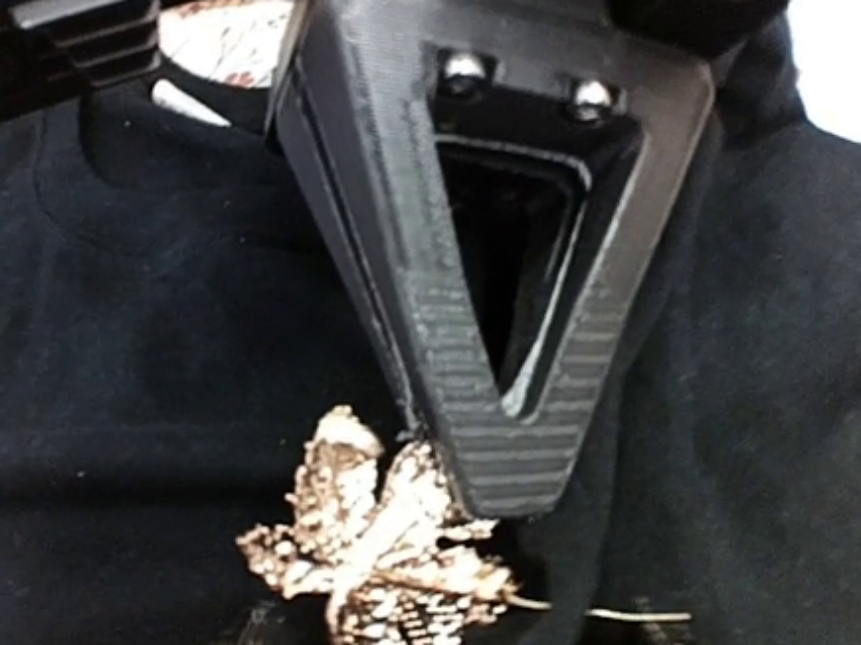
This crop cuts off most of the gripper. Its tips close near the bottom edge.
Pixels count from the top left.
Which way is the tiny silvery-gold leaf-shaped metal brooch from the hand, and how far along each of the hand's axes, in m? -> 0.007 m left / 0.009 m up / 0.001 m forward
